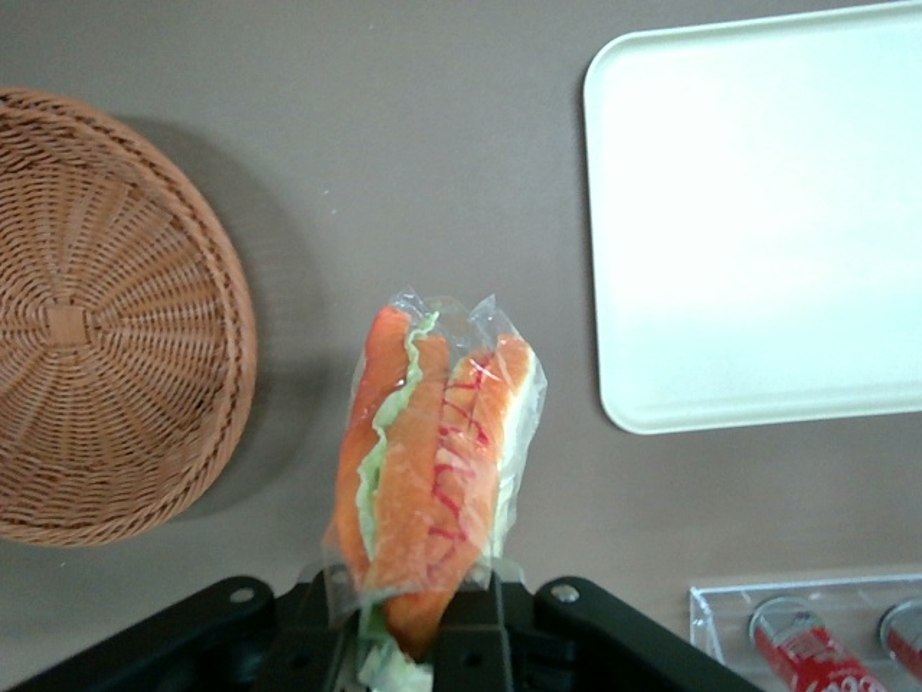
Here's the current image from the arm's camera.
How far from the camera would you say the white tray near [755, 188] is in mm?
375 mm
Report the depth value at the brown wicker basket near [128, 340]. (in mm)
388 mm
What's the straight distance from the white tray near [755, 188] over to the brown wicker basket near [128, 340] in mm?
443 mm
